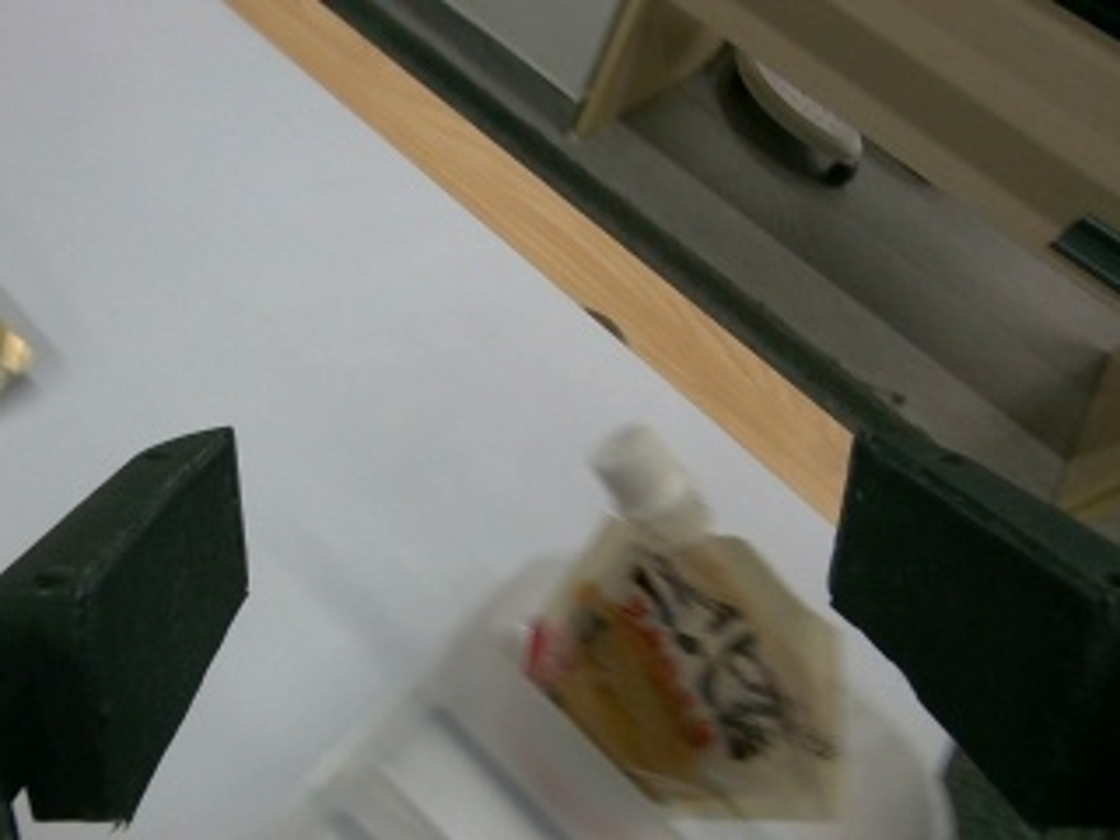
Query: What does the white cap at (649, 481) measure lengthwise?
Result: Best guess, 3.1 centimetres.
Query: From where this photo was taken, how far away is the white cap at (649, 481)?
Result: Roughly 17.4 centimetres.
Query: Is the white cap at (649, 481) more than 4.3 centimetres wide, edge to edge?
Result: No.
